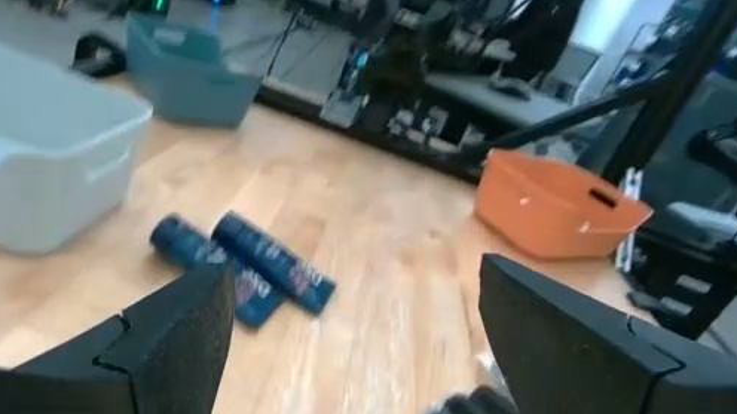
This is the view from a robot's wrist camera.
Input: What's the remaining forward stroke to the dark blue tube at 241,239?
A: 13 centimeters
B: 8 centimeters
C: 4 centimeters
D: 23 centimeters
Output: D
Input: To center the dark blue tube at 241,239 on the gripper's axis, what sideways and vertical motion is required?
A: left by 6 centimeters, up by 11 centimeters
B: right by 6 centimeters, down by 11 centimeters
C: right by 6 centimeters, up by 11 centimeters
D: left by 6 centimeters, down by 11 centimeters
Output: D
